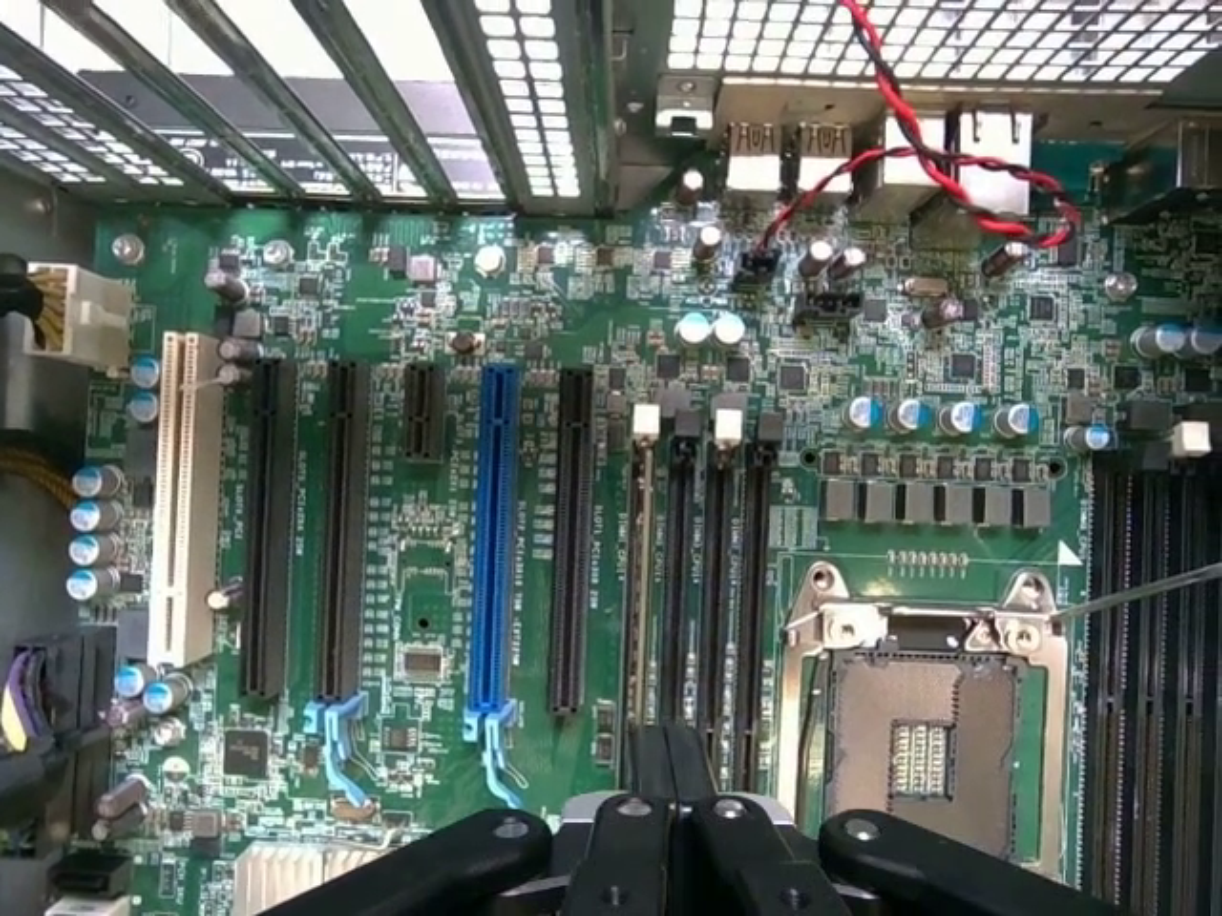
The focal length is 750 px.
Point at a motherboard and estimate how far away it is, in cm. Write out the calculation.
Position in the image: (485, 495)
Endpoints: (109, 562), (1088, 551)
Size in the image = √((1088 − 109)² + (562 − 551)²) = 979 px
Physical size ≈ 26.7 cm
Depth = focal length × physical size ÷ size in the image = 750 × 26.7 ÷ 979 = 20.5 cm
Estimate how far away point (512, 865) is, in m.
0.09
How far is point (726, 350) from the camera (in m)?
0.20
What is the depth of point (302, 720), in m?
0.20
